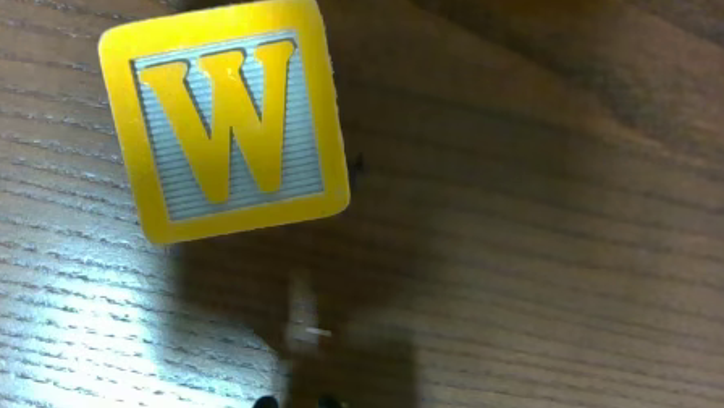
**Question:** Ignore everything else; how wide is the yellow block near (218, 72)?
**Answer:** about 3.0 centimetres

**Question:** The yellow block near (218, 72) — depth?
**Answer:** about 6.9 centimetres

